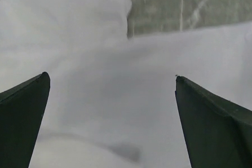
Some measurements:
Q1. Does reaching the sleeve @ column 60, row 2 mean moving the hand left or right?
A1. left

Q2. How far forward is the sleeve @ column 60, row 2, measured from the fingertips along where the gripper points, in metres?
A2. 0.156 m

